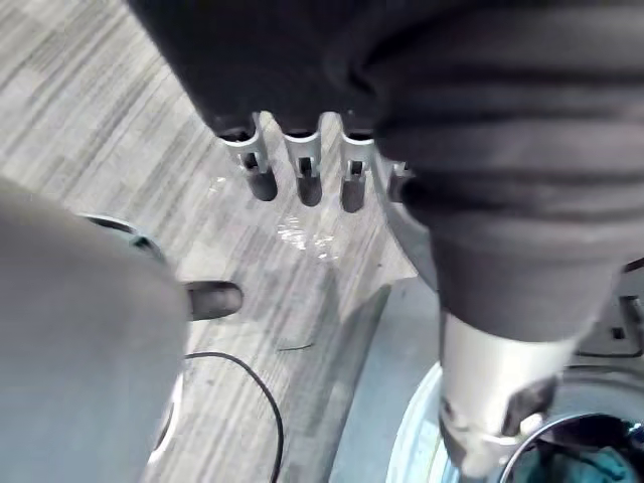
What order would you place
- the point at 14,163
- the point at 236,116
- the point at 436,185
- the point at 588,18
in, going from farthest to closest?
1. the point at 14,163
2. the point at 236,116
3. the point at 436,185
4. the point at 588,18

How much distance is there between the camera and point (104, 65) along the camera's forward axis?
1.830ft

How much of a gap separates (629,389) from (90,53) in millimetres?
898

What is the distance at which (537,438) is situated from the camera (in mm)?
339

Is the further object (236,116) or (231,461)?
(231,461)

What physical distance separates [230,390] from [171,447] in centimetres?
12.2

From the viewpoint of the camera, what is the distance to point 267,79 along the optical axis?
65 millimetres

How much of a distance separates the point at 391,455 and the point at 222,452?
1.016ft

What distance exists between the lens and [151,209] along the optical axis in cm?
55.0

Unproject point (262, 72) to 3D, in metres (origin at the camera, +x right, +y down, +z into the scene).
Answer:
(-0.014, -0.037, 0.063)

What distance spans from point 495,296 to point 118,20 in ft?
2.668

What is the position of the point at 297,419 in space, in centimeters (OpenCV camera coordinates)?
(-6.3, 32.5, 59.3)

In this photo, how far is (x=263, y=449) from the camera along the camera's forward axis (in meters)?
0.565

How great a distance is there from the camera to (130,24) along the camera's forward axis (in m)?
0.585

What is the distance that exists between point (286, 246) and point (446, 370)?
0.559 meters

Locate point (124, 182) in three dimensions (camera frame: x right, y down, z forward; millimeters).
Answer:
(-365, -123, 541)

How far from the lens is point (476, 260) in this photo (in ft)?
0.200

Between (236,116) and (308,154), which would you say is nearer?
(236,116)

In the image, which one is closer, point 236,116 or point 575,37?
point 575,37

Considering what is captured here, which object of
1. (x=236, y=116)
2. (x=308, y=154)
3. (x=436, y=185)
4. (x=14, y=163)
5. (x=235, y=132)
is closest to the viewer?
(x=436, y=185)

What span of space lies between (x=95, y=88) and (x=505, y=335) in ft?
2.417

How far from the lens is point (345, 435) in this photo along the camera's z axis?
56.1 centimetres

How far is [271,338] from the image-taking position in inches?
23.42
